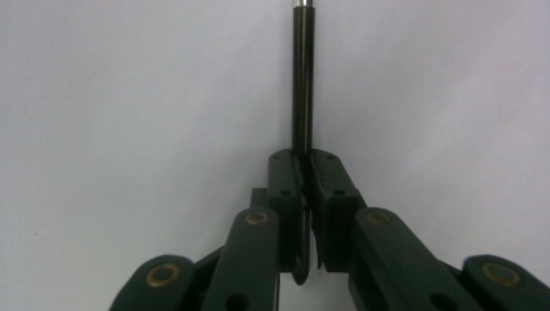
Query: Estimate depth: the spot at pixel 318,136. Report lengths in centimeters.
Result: About 10.6 centimeters
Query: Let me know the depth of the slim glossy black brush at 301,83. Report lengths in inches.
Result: About 3.9 inches
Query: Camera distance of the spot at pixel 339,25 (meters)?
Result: About 0.099 meters
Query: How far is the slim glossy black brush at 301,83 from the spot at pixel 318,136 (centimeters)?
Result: About 2.1 centimeters
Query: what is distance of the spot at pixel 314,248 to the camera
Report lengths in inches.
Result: About 3.9 inches
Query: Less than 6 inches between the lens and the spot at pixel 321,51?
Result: Yes
